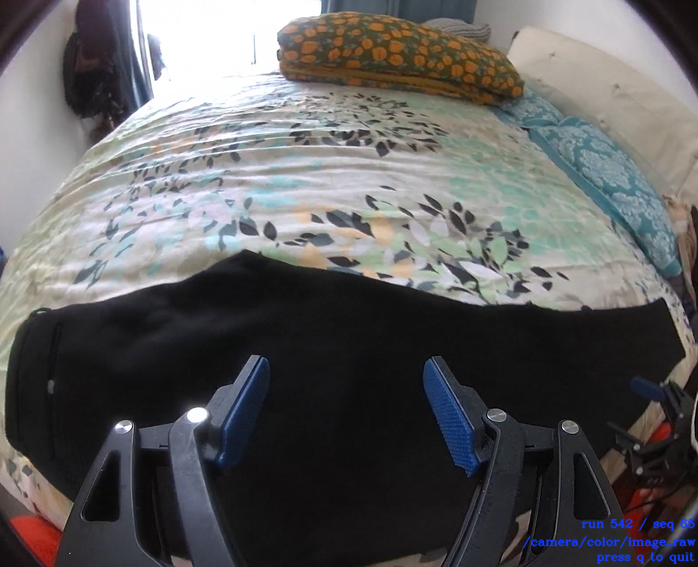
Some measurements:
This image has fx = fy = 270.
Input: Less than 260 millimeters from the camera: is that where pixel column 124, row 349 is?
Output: Yes
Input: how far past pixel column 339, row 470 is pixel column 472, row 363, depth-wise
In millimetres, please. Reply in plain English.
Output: Roughly 56 millimeters farther from the camera.
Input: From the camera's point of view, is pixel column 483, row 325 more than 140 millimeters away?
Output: Yes
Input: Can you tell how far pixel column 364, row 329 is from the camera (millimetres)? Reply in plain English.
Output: The depth is 204 millimeters.
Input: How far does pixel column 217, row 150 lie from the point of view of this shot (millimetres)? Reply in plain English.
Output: Roughly 400 millimeters.
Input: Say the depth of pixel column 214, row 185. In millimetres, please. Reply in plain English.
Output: The depth is 337 millimeters.
